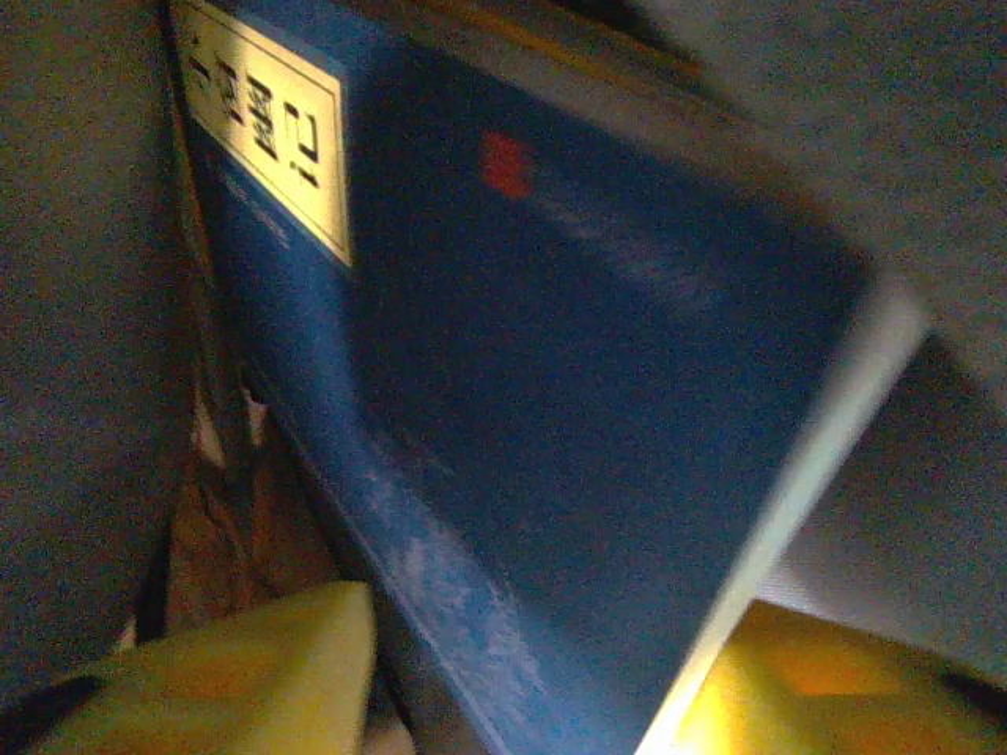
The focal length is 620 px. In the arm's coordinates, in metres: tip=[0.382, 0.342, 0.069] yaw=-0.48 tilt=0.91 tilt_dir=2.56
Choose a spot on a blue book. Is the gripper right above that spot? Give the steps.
Blue book: pixel (582, 362)
Going straight down, the gripper lands at: (541, 597)
Error right in the image: about 0.010 m
Error up in the image: about 0.043 m
Image right, in the arm's axes = (cos(yaw), sin(yaw)) = (cos(-0.48), sin(-0.48)) = (0.887, -0.462)
Image up, in the arm's axes = (-sin(yaw), cos(yaw)) = (0.462, 0.887)
Move = error right * image right + error up * image up = 0.010 * (0.887, -0.462) + 0.043 * (0.462, 0.887) = (0.029, 0.034) m
New position = tip + move = (0.382, 0.342) + (0.029, 0.034) = (0.411, 0.376) m
Length of the move = sqrt(0.029^2 + 0.034^2) = 0.045 m
Lined up (within 0.02 m)? 0.045 >= 0.02, so no
